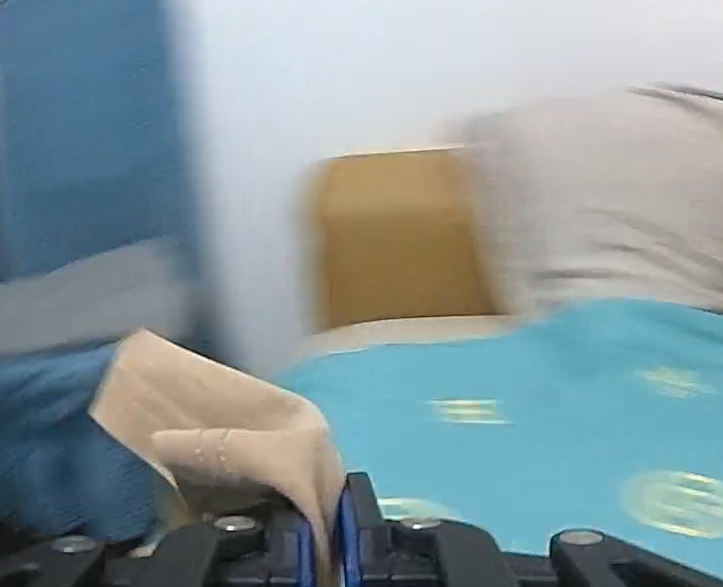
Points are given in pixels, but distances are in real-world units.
distance the spot at pixel (518,263) to the spot at pixel (253,253) ... 510 millimeters
the spot at pixel (268,321) depth (from camera) ... 1236 millimeters
distance from the spot at pixel (430,225) to the spot at pixel (118,285) ... 440 millimeters
3D dist the spot at pixel (268,321) to the spot at pixel (555,32) ... 654 millimeters
measured depth of the spot at pixel (555,32) ... 967 millimeters
nearer item, the spot at pixel (253,253) vs the spot at pixel (118,285) ... The spot at pixel (118,285)
the spot at pixel (518,263) z-depth ... 858 millimeters
depth at the spot at pixel (496,228) ... 890 millimeters
